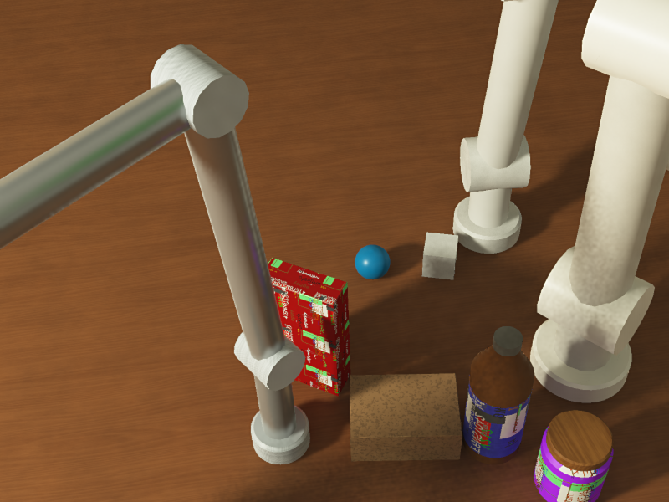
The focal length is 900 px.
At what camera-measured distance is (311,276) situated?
103.2 cm

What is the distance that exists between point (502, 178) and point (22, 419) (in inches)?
26.99

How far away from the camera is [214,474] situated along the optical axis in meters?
1.059

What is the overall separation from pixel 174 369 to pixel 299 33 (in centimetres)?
78.3

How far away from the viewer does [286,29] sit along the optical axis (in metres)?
1.707

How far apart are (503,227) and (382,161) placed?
254 millimetres

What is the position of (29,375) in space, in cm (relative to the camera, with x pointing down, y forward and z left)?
(16.0, 116.8, 39.4)

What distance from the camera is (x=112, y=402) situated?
1135 mm

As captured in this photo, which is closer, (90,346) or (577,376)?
(577,376)

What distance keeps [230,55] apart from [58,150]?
106.0cm

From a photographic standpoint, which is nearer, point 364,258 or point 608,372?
point 608,372

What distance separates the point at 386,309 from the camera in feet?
4.015

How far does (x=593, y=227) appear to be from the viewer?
3.078ft

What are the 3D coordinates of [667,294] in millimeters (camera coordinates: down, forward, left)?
(58, 1226, -452)

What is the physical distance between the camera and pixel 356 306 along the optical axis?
1.230m

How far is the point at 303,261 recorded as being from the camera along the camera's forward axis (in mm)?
1291

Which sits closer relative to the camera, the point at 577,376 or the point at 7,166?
the point at 577,376
